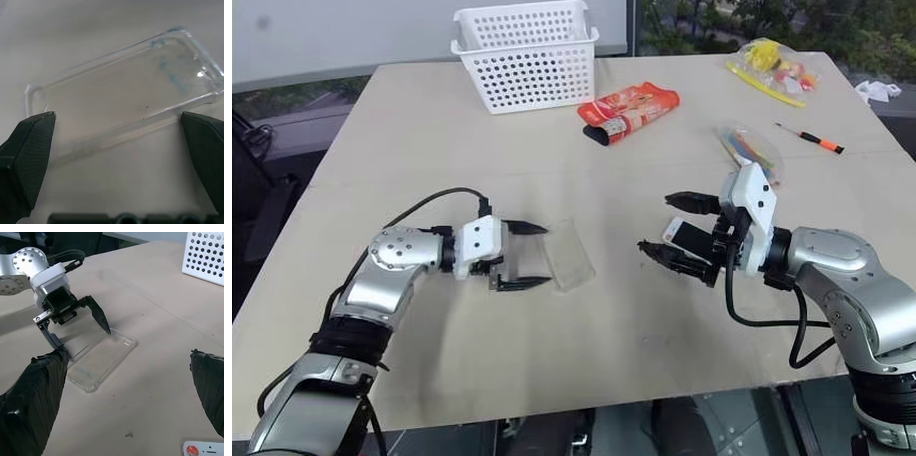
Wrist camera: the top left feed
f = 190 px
The case at <129, 88> is how far from the camera? In centimetres, please. Leave out the unit.
11.2
how far is it point <196, 187> to the case at <129, 88>
In centimetres, please. Leave out the unit.
6.2
How far apart are point <79, 68> and point <38, 130> in real space, point to point? In centimetres, please. Leave out the unit.
6.0
Nearer to camera: point <38, 130>, or point <79, 68>?
point <38, 130>
Say which is nearer to the lens: point <144, 172> or point <95, 61>.
point <144, 172>
Point <153, 174> is how far from point <144, 172>? In centimetres, please. Leave out the unit.
0.5
How much distance separates the camera from point <196, 187>? In centimetres, please. Leave out the unit.
8.5
